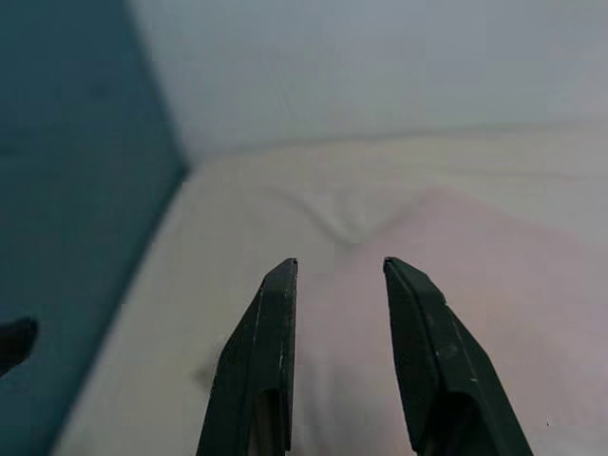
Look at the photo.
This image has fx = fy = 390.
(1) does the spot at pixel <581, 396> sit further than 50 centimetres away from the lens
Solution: no
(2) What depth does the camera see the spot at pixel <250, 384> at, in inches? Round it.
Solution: 3 inches
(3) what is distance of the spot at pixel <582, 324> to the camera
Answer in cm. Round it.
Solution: 29 centimetres
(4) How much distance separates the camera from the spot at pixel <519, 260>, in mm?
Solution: 354 millimetres
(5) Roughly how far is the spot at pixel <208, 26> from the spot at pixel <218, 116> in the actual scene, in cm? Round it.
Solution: 19 centimetres
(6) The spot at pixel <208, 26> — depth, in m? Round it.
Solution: 0.79 metres
